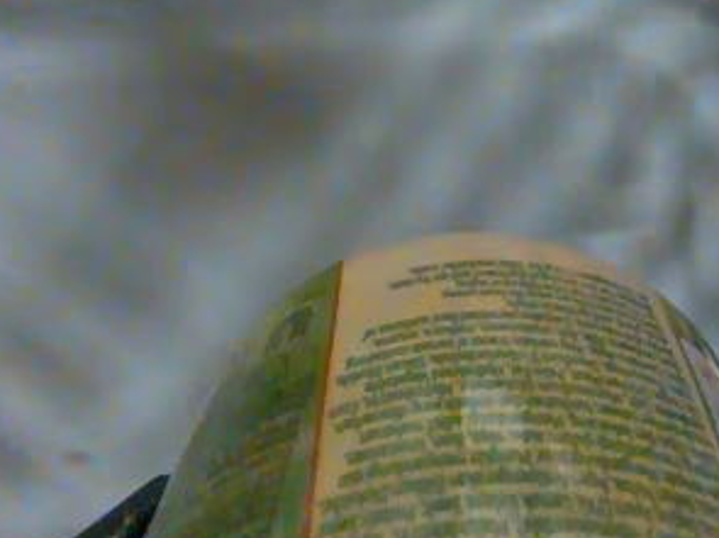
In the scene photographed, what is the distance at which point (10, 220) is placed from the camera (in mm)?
210

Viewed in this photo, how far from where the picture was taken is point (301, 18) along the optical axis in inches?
7.17

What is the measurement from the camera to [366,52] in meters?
0.182

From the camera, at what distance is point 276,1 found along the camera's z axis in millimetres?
181

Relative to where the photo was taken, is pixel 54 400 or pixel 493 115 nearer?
pixel 493 115

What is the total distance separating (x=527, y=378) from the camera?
68 mm

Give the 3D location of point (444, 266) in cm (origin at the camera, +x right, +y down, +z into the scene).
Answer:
(0.9, 0.0, 8.0)

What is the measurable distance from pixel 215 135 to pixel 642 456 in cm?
15.0

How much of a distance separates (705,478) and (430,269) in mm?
33

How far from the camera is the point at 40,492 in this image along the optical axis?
0.226 meters

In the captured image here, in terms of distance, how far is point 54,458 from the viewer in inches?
8.78

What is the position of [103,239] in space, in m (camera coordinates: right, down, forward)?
(-0.061, -0.008, 0.206)

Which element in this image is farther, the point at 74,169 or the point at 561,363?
the point at 74,169

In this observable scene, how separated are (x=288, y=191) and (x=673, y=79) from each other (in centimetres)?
9.4

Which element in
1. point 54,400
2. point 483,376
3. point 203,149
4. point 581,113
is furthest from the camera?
point 54,400

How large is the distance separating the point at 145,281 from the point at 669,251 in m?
0.128

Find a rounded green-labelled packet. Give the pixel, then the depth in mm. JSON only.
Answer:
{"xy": [478, 451], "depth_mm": 62}

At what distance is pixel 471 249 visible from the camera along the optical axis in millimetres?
82
